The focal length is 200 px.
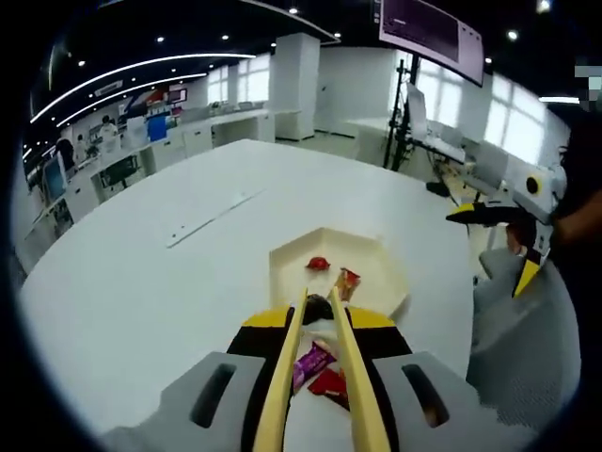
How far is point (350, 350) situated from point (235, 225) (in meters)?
0.400

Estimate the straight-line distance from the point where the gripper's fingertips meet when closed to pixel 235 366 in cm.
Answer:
7.6

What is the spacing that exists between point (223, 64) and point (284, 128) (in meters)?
3.770

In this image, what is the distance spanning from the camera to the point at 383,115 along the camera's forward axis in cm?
370.4

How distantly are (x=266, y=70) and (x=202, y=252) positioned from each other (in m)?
5.693

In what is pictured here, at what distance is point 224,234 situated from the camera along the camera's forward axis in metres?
0.385

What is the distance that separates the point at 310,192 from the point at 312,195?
19mm

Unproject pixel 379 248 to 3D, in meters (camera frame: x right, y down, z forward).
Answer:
(0.112, 0.044, 0.338)

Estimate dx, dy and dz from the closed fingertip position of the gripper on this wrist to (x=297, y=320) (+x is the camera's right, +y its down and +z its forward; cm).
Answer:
(-0.7, -0.2, -3.4)

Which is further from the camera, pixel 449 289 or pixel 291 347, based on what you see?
pixel 449 289

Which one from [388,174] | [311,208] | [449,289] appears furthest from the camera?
[388,174]

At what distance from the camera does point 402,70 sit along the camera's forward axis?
1.197 m

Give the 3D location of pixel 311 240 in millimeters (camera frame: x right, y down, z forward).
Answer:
(-8, 32, 358)

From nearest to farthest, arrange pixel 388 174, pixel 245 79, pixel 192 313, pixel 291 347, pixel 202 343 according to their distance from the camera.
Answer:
pixel 291 347 < pixel 202 343 < pixel 192 313 < pixel 388 174 < pixel 245 79

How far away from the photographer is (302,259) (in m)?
0.339

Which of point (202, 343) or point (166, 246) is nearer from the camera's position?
point (202, 343)

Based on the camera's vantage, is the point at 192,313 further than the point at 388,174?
No

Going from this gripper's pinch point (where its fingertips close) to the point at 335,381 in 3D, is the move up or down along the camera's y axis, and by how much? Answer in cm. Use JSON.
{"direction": "down", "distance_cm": 13.1}

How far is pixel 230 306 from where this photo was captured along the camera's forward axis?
0.256 metres

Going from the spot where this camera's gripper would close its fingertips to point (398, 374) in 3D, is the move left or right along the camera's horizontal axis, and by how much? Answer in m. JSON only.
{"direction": "right", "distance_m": 0.030}

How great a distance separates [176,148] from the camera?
1.672 m

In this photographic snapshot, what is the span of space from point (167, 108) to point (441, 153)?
577.5 centimetres

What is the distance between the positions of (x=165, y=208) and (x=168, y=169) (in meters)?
0.412

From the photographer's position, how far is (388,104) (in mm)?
3526

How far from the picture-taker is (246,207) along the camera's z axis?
47.3 cm

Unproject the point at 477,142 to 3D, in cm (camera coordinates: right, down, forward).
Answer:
(329.0, -163.7, 280.5)

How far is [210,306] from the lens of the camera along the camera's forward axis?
25.0 centimetres
